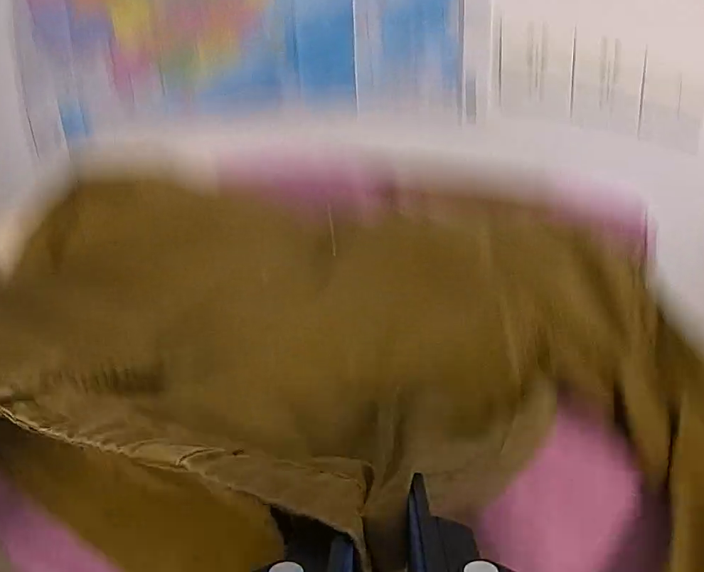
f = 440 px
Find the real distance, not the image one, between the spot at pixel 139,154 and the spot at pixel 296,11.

approximately 0.389 m

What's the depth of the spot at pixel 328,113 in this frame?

approximately 0.551 m

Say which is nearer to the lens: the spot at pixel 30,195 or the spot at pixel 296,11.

the spot at pixel 296,11

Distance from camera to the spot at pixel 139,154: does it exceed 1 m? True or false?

false

